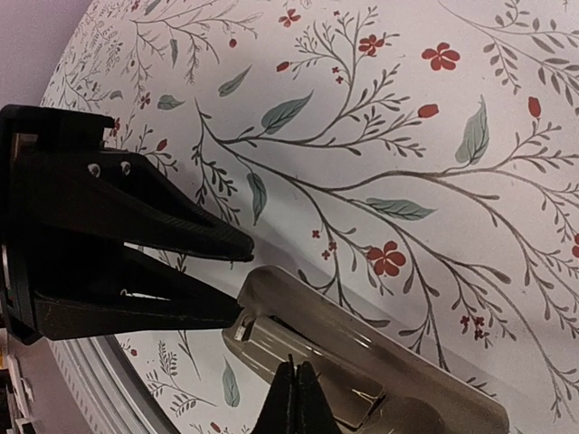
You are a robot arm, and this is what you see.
Along the viewing direction, how far away is the surface at 526,413? Use centimetres. Roughly is fine. Digits only.
9
Along the viewing direction, how far away is the surface at 399,303? Use centimetres. Roughly is fine. Digits only.
12
Along the viewing direction, how far away is the surface at 523,395? Use centimetres. Roughly is fine. Digits only.
9
Along the viewing direction, how far away is the surface at 144,44? Use centimetres. Roughly is fine. Digits only.
24
Along the viewing direction, how far away is the surface at 180,303? Use centimetres. Roughly is fine. Digits only.
11
Along the viewing direction, how far away is the surface at 348,162? Use centimetres. Roughly is fine. Digits only.
14
Does the surface at 189,85 fall at a range of less than 10 centimetres from the camera?
No
